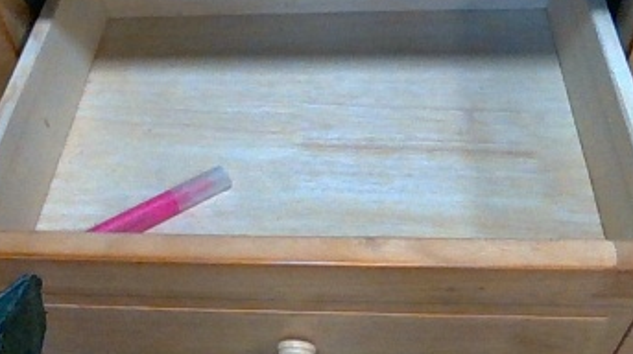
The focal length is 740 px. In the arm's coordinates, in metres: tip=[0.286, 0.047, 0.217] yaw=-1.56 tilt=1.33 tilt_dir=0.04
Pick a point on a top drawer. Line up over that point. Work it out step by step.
Top drawer: at (327, 271)
Where the gripper would land: below the image
Error right in the image ≈ -0.006 m
Error up in the image ≈ 0.113 m
Image right, in the arm's axes = (cos(yaw), sin(yaw)) = (cos(-1.56), sin(-1.56)) = (0.011, -1.000)
Image up, in the arm's axes = (-sin(yaw), cos(yaw)) = (1.000, 0.011)
Move = error right · image right + error up · image up = -0.006 · (0.011, -1.000) + 0.113 · (1.000, 0.011) = (0.113, 0.007) m
Goal = tip + move = (0.286, 0.047) + (0.113, 0.007) = (0.399, 0.054) m
Length of the move = √(0.113² + 0.007²) = 0.113 m
Lined up already (within 0.02 m)? 0.113 ≥ 0.02, so no
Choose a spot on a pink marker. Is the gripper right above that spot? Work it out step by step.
Pink marker: at (163, 203)
Where the gripper would land: below the image
Error right in the image ≈ -0.103 m
Error up in the image ≈ 0.224 m
Image right, in the arm's axes = (cos(yaw), sin(yaw)) = (cos(-1.56), sin(-1.56)) = (0.011, -1.000)
Image up, in the arm's axes = (-sin(yaw), cos(yaw)) = (1.000, 0.011)
Move = error right · image right + error up · image up = -0.103 · (0.011, -1.000) + 0.224 · (1.000, 0.011) = (0.223, 0.105) m
Goal = tip + move = (0.286, 0.047) + (0.223, 0.105) = (0.509, 0.152) m
Length of the move = √(0.223² + 0.105²) = 0.246 m
Lined up (within 0.02 m)? 0.246 ≥ 0.02, so no
